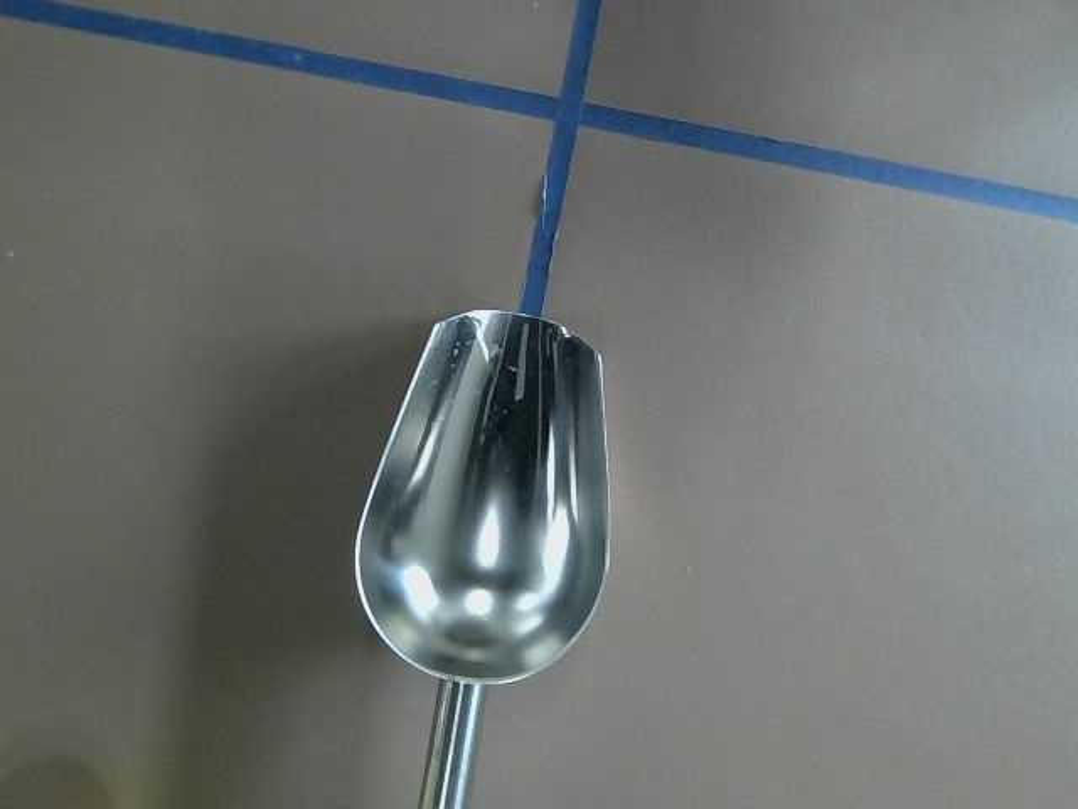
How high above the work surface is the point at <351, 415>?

0 millimeters.

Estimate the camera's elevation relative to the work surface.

343 millimeters.

